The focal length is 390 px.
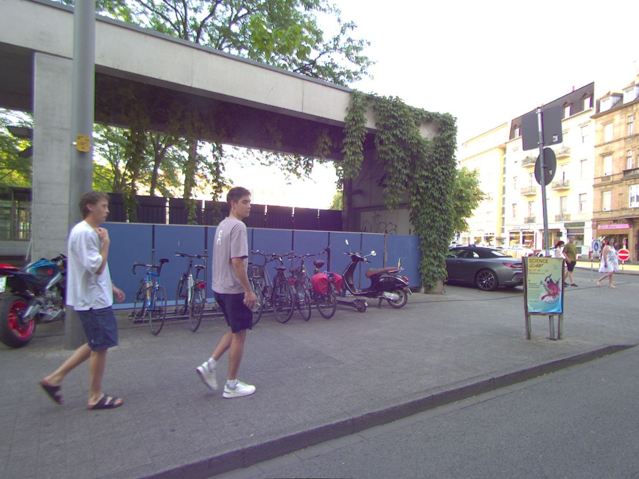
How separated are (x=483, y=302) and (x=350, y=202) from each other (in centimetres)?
607

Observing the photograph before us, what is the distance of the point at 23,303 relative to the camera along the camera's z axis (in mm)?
4992

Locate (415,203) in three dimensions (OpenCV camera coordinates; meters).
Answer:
(2.71, -0.97, 11.16)

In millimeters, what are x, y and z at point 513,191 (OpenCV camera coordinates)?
(29318, -7030, 60078)

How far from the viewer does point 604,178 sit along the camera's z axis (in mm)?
44614

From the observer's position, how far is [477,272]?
13.1 meters

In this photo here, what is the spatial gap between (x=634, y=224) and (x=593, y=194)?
616 cm

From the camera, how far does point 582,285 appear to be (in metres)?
14.1

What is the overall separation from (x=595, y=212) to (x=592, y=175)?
4.18m

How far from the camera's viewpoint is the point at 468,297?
1030 cm

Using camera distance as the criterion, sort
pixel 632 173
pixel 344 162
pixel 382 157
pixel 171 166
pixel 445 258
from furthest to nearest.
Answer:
pixel 632 173, pixel 171 166, pixel 445 258, pixel 382 157, pixel 344 162

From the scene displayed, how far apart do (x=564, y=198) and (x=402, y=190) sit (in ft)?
156

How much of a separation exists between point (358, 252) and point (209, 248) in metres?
6.88

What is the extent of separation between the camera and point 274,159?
20204mm

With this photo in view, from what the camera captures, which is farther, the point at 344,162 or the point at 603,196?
the point at 603,196

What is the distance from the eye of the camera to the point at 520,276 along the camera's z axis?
6271mm

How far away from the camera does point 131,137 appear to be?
840cm

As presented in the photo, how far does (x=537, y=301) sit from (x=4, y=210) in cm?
4570

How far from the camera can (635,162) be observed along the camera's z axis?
41.5 meters

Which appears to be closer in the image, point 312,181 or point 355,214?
point 355,214

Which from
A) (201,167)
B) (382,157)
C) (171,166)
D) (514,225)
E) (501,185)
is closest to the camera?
(382,157)

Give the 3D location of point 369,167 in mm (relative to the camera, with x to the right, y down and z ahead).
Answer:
(1700, -2341, 13418)

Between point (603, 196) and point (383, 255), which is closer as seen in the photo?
point (383, 255)
